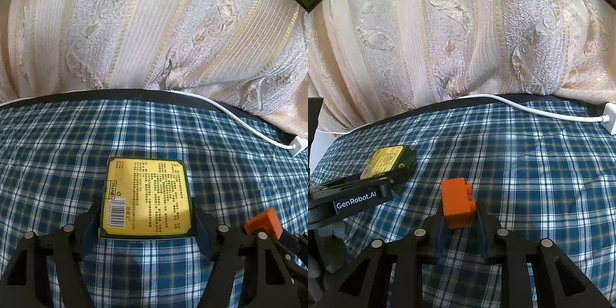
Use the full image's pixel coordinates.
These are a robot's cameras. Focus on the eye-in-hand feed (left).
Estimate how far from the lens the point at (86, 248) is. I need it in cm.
6.4

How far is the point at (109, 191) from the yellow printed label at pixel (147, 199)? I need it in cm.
2.7

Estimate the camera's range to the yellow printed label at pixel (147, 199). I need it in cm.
9.8

